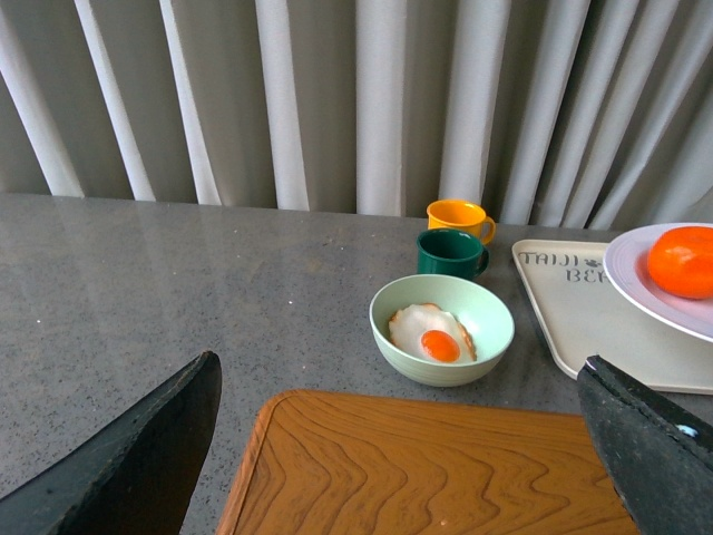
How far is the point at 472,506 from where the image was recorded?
0.295 meters

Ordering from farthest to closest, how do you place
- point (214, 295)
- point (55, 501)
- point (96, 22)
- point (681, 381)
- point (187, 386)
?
point (96, 22) → point (214, 295) → point (681, 381) → point (187, 386) → point (55, 501)

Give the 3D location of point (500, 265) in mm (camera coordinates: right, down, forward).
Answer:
(189, -11, 578)

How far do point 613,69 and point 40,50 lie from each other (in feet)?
2.517

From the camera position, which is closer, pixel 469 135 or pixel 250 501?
pixel 250 501

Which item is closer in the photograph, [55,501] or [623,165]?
[55,501]

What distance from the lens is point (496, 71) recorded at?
0.557 meters

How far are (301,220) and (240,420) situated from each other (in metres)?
0.387

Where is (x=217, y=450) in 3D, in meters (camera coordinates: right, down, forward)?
(-0.106, 0.135, 0.339)

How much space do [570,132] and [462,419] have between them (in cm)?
44.1

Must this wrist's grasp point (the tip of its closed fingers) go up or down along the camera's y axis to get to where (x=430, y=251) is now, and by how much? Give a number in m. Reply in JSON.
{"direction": "up", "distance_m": 0.048}

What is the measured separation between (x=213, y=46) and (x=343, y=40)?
0.569ft

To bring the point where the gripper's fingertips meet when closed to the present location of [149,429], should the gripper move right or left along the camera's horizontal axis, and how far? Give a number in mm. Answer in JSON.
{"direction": "left", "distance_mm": 43}

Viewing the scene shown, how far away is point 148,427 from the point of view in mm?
72

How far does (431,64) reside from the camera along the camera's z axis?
0.588 meters

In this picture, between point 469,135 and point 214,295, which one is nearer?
point 214,295

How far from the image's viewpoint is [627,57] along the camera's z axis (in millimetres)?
532

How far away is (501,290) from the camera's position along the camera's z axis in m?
0.531

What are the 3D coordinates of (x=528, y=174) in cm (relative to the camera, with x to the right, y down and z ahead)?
(25.1, -14.5, 64.3)

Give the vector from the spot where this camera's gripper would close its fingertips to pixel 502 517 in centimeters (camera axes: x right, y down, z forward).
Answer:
(8.8, 13.8, 18.7)

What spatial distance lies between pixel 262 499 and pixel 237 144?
53.1 centimetres

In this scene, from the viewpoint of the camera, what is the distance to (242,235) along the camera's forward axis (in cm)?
64.2

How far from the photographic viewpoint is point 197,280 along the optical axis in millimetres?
544

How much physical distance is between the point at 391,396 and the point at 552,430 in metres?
0.130

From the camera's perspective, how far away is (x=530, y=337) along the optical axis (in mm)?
458

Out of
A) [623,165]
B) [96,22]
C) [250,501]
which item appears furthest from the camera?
[623,165]

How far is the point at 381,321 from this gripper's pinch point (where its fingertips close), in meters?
0.317
